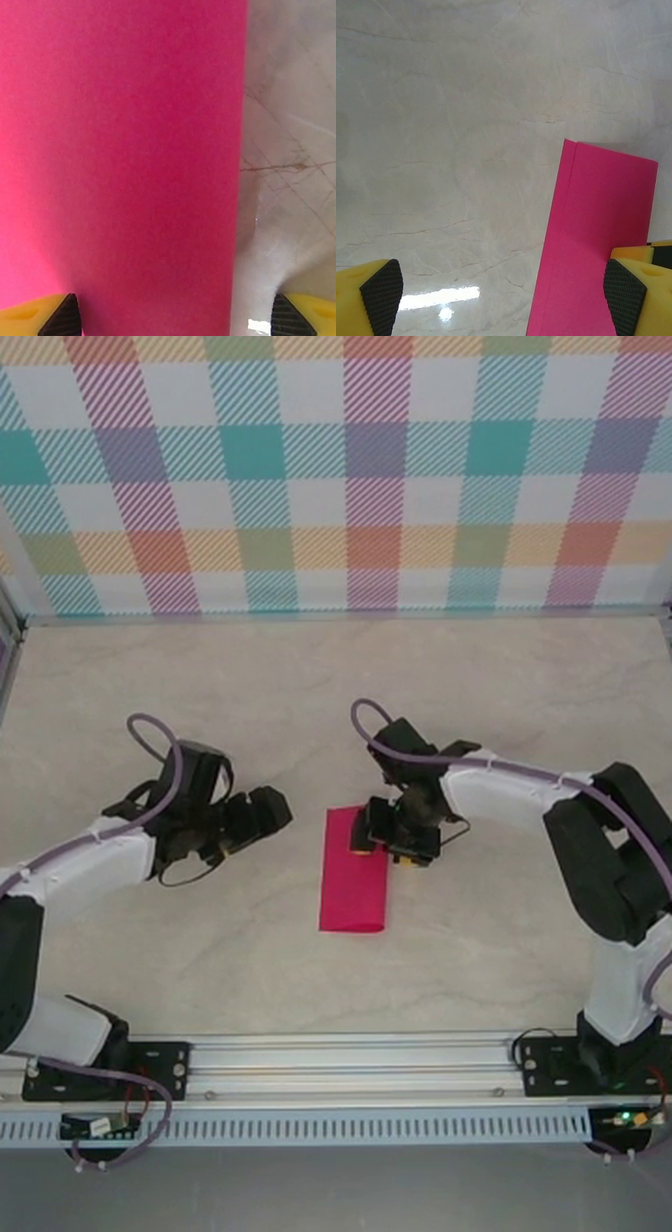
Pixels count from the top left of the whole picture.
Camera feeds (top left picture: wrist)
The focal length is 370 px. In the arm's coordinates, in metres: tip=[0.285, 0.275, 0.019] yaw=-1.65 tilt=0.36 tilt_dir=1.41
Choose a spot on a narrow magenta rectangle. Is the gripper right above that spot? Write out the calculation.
Narrow magenta rectangle: at (89, 132)
Where the gripper would land: (179, 305)
Gap right in the image ≈ -0.021 m
Gap up in the image ≈ 0.044 m
Image right, in the arm's axes = (cos(yaw), sin(yaw)) = (cos(-1.65), sin(-1.65)) = (-0.079, -0.997)
Image up, in the arm's axes = (-sin(yaw), cos(yaw)) = (0.997, -0.079)
Move = gap right * image right + gap up * image up = -0.021 * (-0.079, -0.997) + 0.044 * (0.997, -0.079) = (0.046, 0.017) m
Goal = tip + move = (0.285, 0.275) + (0.046, 0.017) = (0.331, 0.292) m
Distance to move = sqrt(0.046^2 + 0.017^2) = 0.049 m
Lined up (within 0.02 m)? 0.049 >= 0.02, so no
